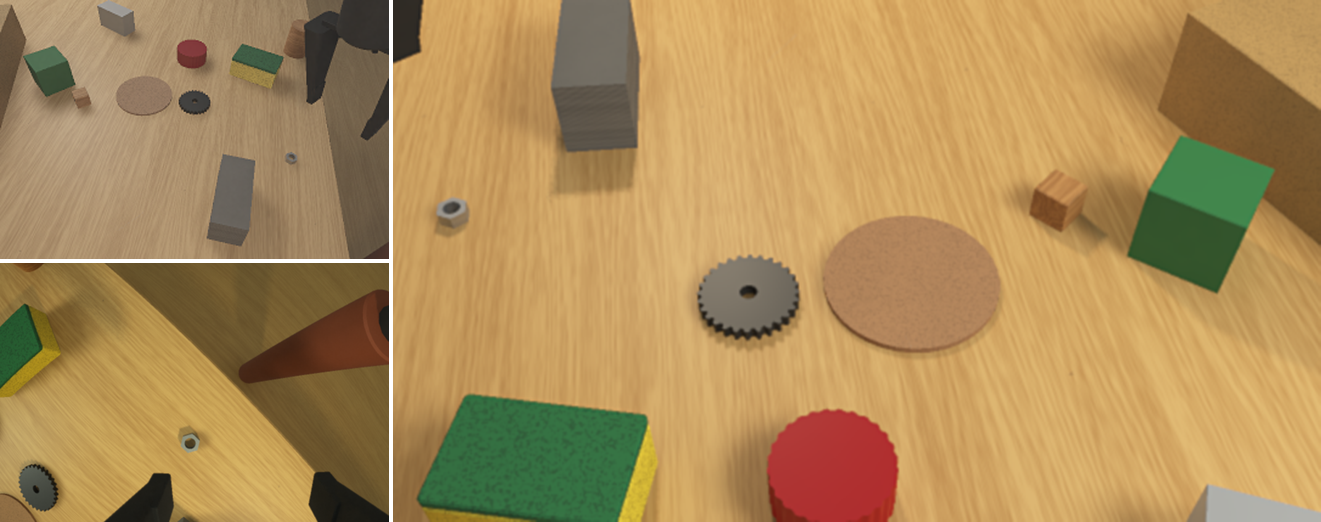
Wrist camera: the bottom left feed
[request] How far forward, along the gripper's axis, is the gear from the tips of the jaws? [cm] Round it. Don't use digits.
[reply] Nine centimetres.
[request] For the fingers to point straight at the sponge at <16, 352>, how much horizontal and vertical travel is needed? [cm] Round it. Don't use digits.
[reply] Left by twenty centimetres, up by eight centimetres.
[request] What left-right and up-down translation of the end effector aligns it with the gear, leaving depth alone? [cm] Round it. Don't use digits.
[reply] Left by twenty centimetres, down by six centimetres.
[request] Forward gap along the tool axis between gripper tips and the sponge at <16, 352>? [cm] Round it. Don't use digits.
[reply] Eight centimetres.
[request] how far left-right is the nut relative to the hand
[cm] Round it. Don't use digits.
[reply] Left by four centimetres.
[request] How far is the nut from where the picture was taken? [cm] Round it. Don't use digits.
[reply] Twenty-three centimetres.
